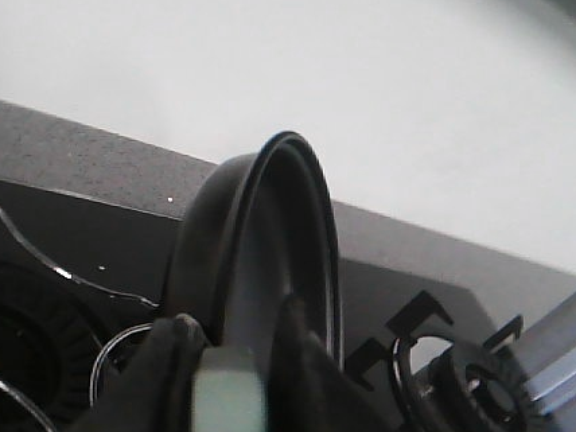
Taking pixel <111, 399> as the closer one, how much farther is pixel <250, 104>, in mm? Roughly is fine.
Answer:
approximately 517 millimetres
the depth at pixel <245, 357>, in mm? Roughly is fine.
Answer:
approximately 109 millimetres
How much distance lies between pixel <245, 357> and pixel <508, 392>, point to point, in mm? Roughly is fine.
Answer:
approximately 541 millimetres
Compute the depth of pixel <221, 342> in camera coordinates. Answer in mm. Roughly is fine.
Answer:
approximately 157 millimetres
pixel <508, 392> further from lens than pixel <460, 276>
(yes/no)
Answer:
no
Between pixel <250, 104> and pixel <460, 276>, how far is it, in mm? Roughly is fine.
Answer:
approximately 370 millimetres
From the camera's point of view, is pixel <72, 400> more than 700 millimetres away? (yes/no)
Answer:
no
